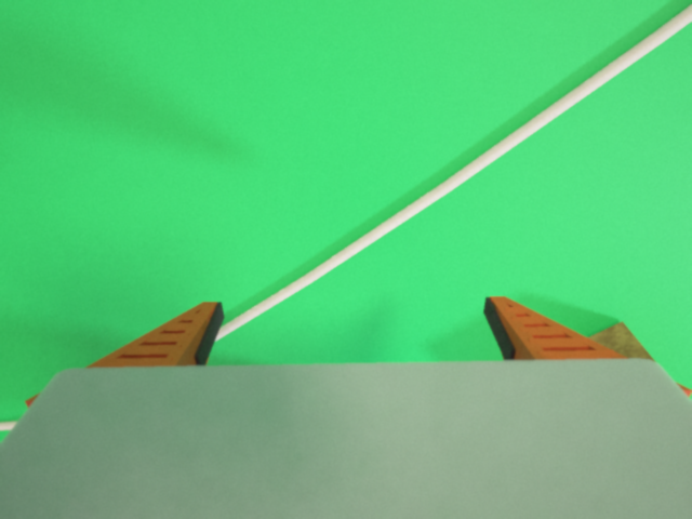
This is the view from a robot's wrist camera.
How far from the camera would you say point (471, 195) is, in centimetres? around 17.4cm
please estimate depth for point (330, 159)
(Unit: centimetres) around 16.8cm
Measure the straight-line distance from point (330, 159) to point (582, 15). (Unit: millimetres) around 94mm
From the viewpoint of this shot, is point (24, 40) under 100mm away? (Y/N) N
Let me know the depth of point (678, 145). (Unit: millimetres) around 162mm
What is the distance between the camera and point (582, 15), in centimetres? around 14.3cm
